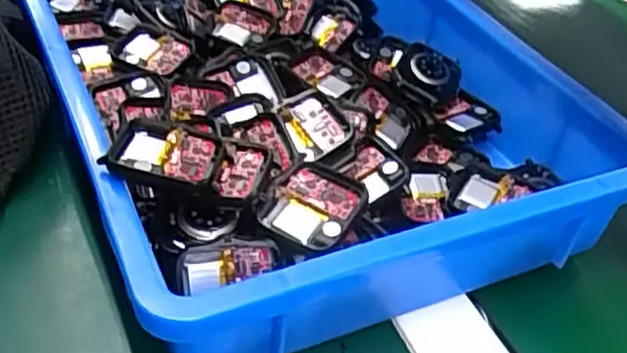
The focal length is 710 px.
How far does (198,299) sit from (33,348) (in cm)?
10.0

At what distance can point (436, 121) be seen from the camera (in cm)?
41.7

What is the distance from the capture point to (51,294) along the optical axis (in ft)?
1.053

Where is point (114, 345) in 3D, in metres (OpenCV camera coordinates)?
(-0.085, 0.072, 0.299)

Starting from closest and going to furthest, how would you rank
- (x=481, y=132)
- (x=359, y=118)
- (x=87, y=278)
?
(x=87, y=278), (x=359, y=118), (x=481, y=132)

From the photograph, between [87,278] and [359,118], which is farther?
[359,118]

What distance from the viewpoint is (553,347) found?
350 millimetres

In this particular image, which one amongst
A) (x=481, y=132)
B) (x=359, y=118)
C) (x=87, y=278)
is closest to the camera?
(x=87, y=278)

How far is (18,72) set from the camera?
357mm

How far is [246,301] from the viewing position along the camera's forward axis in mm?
243

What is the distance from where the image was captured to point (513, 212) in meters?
0.290

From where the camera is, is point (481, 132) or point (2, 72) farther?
point (481, 132)

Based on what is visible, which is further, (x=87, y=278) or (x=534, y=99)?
(x=534, y=99)

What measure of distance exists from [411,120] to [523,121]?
0.064m

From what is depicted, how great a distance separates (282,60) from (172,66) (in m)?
0.065

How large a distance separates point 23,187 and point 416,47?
0.238 meters

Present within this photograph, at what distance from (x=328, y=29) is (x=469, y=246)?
22.3 cm

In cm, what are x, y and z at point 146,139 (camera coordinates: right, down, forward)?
(-7.1, -1.5, 30.4)

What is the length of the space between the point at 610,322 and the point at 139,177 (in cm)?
23.8

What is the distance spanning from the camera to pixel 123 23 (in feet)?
1.462

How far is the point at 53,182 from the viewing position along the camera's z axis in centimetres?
37.3

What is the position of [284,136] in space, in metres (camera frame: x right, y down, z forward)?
(-0.013, -0.018, 0.336)

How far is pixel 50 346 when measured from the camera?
297mm
